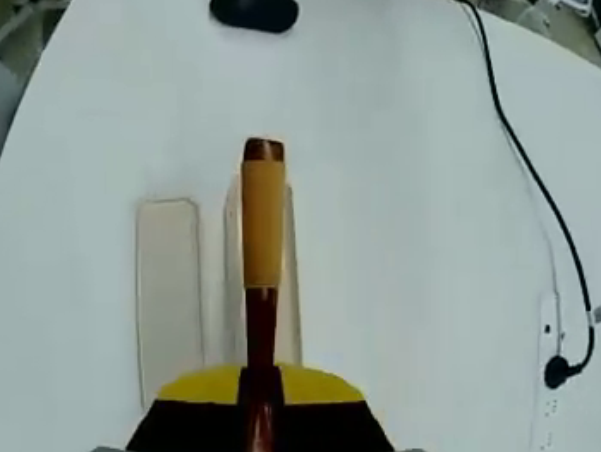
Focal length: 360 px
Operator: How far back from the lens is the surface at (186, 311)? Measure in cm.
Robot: around 26.4 cm
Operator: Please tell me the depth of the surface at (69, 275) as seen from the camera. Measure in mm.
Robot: around 251 mm
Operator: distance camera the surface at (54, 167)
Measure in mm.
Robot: around 272 mm
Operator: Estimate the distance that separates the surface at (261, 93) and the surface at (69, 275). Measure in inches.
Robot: around 9.6 in
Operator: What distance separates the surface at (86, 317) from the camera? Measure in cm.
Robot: around 24.6 cm
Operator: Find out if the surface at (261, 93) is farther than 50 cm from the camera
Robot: nope
